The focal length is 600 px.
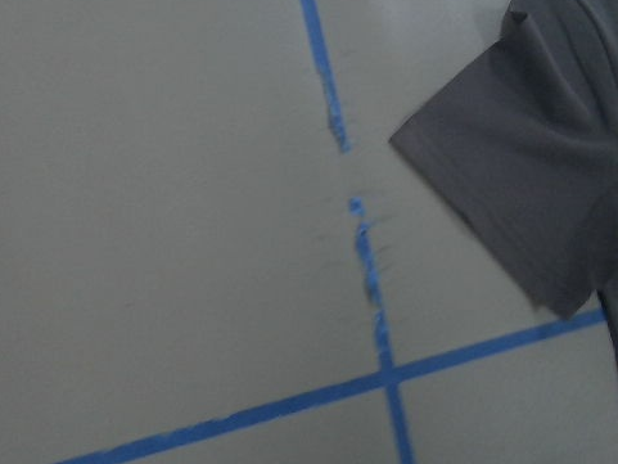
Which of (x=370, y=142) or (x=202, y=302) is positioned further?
(x=370, y=142)

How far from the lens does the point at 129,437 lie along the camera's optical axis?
346 mm

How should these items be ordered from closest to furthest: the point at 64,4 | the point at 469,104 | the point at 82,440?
the point at 82,440 < the point at 64,4 < the point at 469,104

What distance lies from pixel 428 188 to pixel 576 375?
6.37 inches

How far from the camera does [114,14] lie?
370 millimetres

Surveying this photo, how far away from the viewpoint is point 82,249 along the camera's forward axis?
352mm

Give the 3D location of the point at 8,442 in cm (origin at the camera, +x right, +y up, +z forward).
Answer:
(-16.3, -11.4, 33.5)

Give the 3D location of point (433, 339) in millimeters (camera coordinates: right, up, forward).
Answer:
(80, -69, 382)

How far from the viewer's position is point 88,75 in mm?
363

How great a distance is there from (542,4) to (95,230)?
13.50 inches

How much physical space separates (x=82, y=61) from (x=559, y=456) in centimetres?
39.2

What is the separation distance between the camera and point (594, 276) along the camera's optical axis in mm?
406

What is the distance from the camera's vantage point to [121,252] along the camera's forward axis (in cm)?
35.6

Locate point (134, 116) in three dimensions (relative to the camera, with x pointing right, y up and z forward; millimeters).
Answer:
(-105, 70, 365)

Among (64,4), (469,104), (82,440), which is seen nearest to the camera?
(82,440)

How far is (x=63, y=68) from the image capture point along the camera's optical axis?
36.1 cm

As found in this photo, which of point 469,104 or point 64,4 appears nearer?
point 64,4

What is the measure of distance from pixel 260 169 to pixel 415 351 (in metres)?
0.152

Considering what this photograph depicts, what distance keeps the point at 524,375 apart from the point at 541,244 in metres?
0.089

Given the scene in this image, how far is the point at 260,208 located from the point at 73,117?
121 mm

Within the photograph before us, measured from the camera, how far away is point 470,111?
15.90 inches

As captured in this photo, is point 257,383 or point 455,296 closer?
point 257,383

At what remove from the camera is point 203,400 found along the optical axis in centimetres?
35.5
